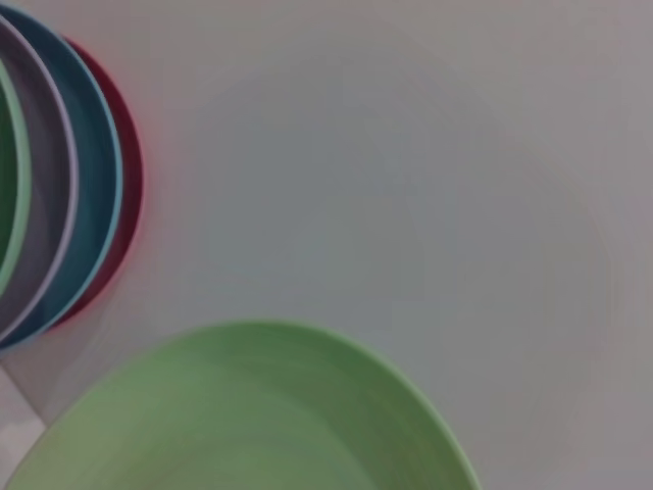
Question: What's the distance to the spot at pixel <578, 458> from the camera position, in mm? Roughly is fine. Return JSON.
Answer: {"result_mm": 326}

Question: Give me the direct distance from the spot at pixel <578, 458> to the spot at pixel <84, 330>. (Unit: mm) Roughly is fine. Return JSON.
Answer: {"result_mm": 297}

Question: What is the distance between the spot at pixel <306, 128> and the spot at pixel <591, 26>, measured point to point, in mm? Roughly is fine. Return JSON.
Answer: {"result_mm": 152}

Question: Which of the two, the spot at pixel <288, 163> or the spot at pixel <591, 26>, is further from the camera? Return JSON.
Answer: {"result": "spot at pixel <288, 163>"}

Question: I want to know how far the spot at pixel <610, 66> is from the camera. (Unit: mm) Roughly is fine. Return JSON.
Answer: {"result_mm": 304}

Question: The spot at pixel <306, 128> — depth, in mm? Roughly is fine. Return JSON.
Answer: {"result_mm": 346}

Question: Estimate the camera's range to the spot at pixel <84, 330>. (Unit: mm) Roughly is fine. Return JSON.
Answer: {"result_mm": 390}

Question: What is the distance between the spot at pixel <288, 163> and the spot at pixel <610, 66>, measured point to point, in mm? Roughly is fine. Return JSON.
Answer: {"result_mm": 172}

